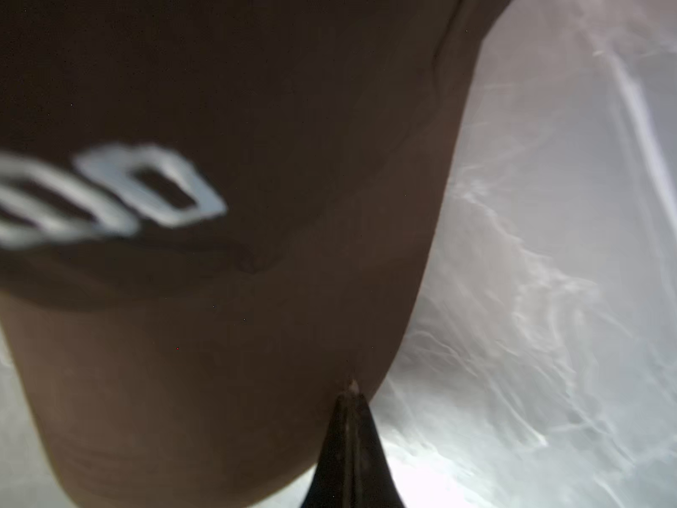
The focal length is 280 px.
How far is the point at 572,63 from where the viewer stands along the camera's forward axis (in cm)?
9.4

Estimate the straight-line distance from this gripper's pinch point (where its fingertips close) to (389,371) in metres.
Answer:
0.019

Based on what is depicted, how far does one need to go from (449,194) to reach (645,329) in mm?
81

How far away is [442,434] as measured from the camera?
0.342 feet

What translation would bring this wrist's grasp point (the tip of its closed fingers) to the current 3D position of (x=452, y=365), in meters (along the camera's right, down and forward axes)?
(0.037, -0.010, 0.007)

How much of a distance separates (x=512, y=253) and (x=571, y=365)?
43 mm

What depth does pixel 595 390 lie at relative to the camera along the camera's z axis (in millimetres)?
96

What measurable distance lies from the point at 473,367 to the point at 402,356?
2.6cm

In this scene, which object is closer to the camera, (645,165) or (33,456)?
(645,165)

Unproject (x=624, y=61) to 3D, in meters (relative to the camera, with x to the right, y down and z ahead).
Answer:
(0.099, -0.062, 0.092)

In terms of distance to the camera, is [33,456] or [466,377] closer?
[466,377]

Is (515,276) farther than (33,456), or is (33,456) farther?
(33,456)

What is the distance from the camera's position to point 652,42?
0.298 ft

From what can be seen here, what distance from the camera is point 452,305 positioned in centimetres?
10.2

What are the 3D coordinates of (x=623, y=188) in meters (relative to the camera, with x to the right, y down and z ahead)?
(0.099, -0.021, 0.093)

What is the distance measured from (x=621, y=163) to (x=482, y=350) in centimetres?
7.8

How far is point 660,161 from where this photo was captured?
9.1cm

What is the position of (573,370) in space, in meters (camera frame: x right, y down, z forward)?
(0.084, 0.039, 0.097)

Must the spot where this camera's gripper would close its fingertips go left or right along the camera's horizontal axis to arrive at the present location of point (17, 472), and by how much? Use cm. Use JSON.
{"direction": "left", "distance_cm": 14.1}

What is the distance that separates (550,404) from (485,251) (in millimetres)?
56

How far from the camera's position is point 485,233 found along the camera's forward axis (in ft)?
0.328

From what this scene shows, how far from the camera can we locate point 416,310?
0.342ft

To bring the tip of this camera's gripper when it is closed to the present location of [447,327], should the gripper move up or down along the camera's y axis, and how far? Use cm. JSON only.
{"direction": "up", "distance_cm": 2.4}

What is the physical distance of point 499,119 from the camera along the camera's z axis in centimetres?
9.8

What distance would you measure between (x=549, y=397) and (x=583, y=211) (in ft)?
0.208
